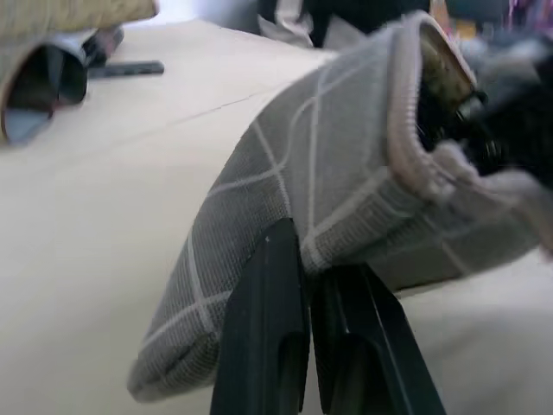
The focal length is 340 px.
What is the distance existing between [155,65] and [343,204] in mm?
441

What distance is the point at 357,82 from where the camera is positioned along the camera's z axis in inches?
2.89

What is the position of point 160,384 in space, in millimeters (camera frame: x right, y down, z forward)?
(-29, 44, 86)

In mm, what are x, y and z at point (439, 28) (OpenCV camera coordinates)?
(47, -52, 97)

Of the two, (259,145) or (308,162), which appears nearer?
(308,162)

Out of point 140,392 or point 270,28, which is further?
point 270,28

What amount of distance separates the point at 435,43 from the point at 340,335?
9.1cm

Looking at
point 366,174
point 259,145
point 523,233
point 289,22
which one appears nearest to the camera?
point 366,174

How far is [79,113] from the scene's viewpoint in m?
0.320

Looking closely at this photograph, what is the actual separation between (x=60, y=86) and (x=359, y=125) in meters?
0.341

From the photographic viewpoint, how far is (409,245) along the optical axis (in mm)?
71

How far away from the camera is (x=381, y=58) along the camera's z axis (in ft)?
0.236

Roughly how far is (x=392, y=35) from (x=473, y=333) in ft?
0.561

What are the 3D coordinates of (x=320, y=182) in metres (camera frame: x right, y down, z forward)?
(0.009, -0.005, 0.071)

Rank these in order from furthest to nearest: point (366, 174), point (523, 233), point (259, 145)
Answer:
point (259, 145), point (523, 233), point (366, 174)

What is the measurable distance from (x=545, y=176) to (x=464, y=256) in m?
0.035

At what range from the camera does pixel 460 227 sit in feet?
0.227

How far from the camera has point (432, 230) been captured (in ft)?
0.218

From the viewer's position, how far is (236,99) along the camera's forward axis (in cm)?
39.0

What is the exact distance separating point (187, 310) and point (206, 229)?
2.7 cm

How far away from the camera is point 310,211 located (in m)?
0.074

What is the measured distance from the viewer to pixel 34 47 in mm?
257
